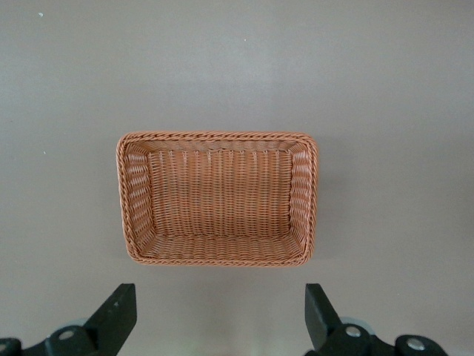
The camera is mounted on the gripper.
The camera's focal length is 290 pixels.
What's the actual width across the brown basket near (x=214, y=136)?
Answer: roughly 9.3 in
